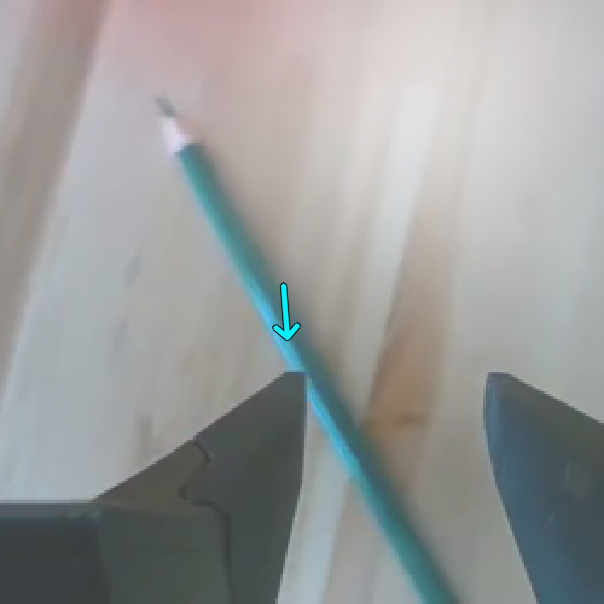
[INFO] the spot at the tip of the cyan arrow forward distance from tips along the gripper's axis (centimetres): 2.5
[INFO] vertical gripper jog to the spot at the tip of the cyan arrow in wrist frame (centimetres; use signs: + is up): 0.3
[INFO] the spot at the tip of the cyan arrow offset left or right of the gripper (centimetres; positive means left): 2.7
